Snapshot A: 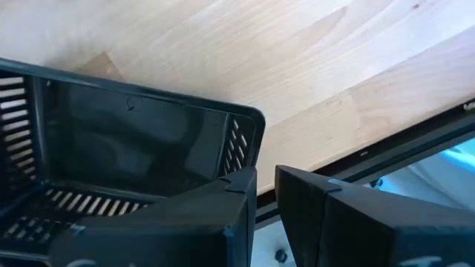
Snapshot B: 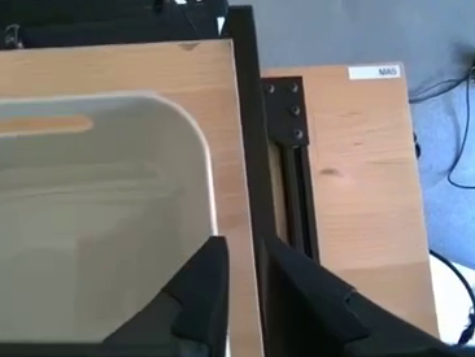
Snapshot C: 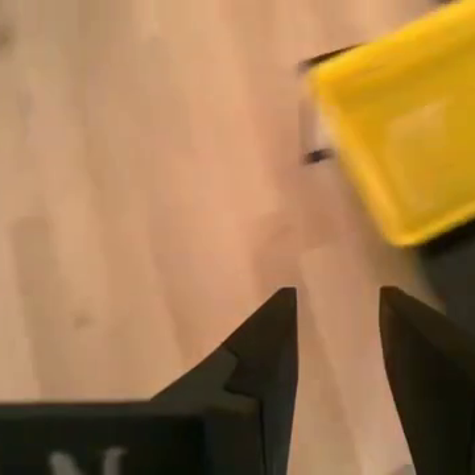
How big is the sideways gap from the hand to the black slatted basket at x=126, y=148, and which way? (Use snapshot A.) About 0.097 m to the left, I think.
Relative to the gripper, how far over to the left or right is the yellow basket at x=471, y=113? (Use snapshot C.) 0.110 m to the right, more or less.
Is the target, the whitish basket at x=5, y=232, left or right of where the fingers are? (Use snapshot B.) For the whitish basket at x=5, y=232, it's left.
